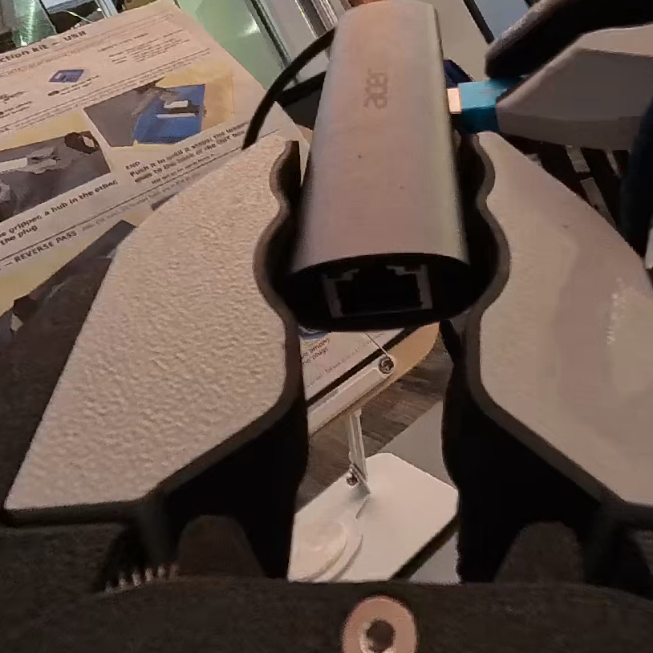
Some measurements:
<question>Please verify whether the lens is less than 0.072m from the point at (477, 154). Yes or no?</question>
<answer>no</answer>
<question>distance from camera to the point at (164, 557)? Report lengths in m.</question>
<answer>0.072m</answer>
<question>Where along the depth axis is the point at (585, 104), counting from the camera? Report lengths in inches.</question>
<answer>4.3in</answer>
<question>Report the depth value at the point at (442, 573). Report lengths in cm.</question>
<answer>49.5cm</answer>
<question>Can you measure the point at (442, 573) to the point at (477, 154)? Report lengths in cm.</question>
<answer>43.3cm</answer>
